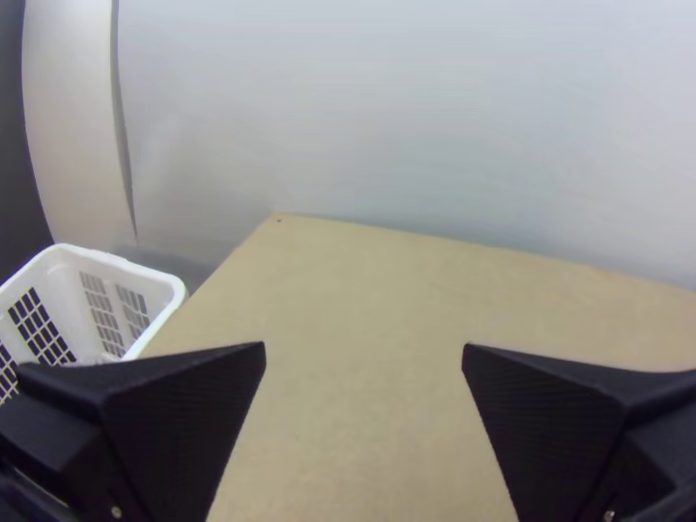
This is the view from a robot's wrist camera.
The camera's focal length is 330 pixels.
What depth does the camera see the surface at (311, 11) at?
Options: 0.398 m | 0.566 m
0.398 m
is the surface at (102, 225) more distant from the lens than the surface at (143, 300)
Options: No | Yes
Yes
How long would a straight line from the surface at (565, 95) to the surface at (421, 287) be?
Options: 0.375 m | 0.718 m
0.375 m
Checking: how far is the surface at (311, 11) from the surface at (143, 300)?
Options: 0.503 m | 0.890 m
0.503 m
